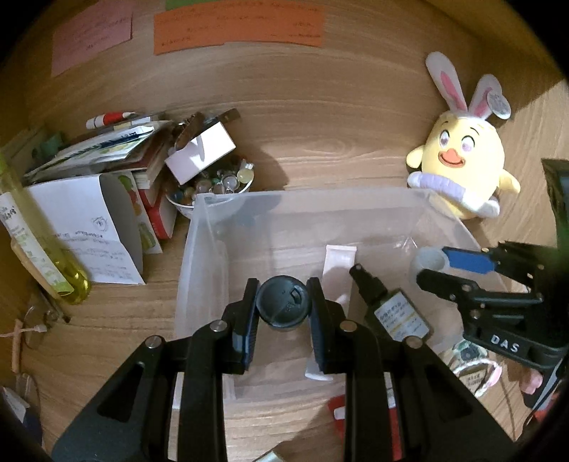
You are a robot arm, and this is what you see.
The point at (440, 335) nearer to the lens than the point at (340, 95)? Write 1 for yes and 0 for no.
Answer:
1
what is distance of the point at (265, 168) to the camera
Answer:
31.0 cm
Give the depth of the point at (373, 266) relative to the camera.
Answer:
22.6 cm
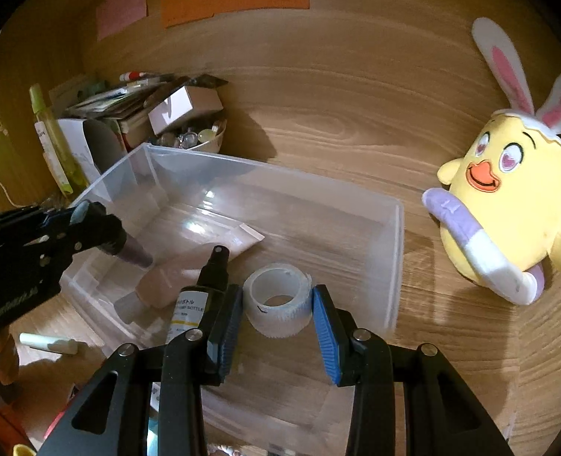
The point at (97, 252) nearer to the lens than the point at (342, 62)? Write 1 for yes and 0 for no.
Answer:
1
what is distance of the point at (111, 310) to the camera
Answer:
15.8 cm
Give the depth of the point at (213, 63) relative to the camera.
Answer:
23.7 cm
